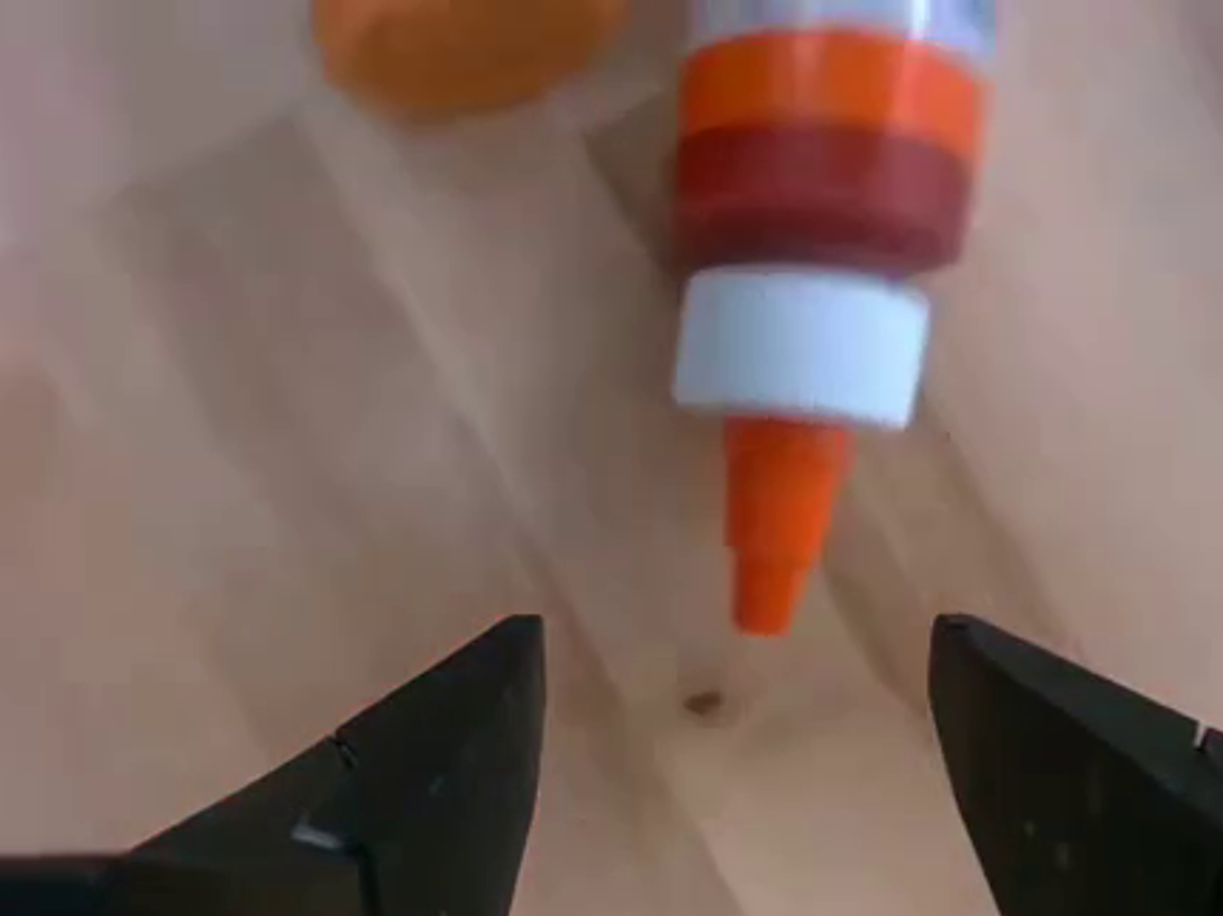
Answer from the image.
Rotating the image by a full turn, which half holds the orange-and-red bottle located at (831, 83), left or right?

right

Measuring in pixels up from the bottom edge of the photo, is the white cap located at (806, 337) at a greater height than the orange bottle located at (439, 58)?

no

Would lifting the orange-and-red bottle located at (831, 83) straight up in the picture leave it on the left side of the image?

no

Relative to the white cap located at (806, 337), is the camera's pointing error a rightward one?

no

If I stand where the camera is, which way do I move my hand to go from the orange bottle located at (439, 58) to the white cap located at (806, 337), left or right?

right

